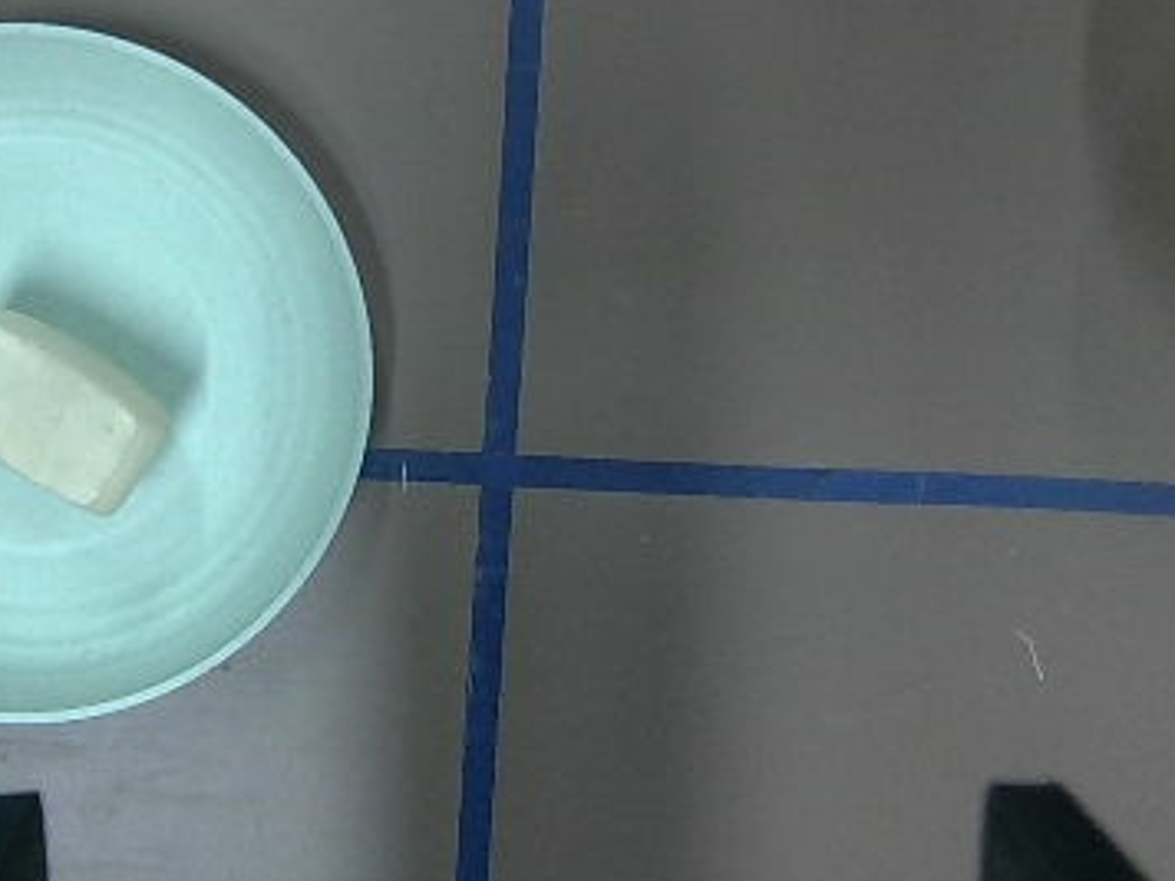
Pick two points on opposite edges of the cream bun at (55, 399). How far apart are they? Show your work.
Actual span ~ 3.8 cm
Endpoints: (11, 467), (88, 351)
Apparent span = sqrt((88 - 11)**2 + (467 - 351)**2) = 139 px
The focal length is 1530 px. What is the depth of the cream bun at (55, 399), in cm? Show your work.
Depth = focal length * actual span / apparent span = 1530 * 3.8 / 139 = 41.8 cm
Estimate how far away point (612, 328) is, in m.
0.47
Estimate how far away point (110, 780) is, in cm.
46.8
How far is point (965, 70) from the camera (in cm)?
46.5
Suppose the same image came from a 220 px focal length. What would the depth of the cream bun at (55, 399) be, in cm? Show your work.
Depth = focal length * actual span / apparent span = 220 * 3.8 / 139 = 6.0 cm
